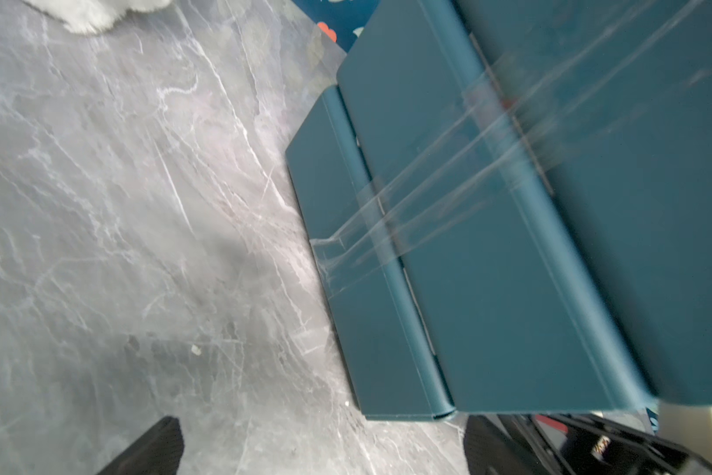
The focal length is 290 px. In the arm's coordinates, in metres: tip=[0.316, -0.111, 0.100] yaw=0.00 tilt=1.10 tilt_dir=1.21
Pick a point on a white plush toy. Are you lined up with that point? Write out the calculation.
White plush toy: pixel (82, 19)
Going straight down, the gripper lands at: (235, 435)
Error right in the image: about -0.140 m
Error up in the image: about 0.216 m
Image right, in the arm's axes = (cos(yaw), sin(yaw)) = (cos(0.00), sin(0.00)) = (1.000, 0.000)
Image up, in the arm's axes = (-sin(yaw), cos(yaw)) = (0.000, 1.000)
Move = error right * image right + error up * image up = -0.140 * (1.000, 0.000) + 0.216 * (0.000, 1.000) = (-0.140, 0.216) m
Target = tip + move = (0.316, -0.111) + (-0.140, 0.216) = (0.176, 0.105) m
Distance to move = sqrt((-0.140)^2 + 0.216^2) = 0.257 m
Lined up (within 0.02 m)? 0.257 >= 0.02, so no
